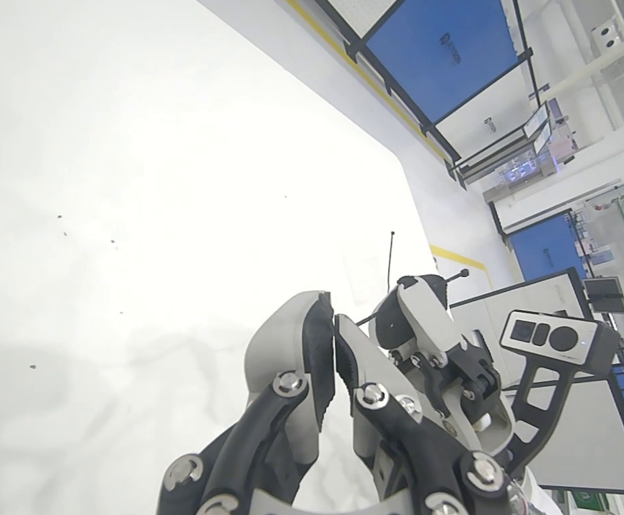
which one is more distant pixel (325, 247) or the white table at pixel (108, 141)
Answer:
Pixel (325, 247), by depth.
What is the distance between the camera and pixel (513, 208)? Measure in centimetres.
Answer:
About 346.5 centimetres from the camera.
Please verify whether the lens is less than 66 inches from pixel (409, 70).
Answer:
No
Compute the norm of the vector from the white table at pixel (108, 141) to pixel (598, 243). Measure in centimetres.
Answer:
Somewhere around 508.5 centimetres.
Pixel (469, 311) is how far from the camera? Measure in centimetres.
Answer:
107.0 centimetres, roughly.
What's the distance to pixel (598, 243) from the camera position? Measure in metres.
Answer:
The camera is 3.653 metres from pixel (598, 243).
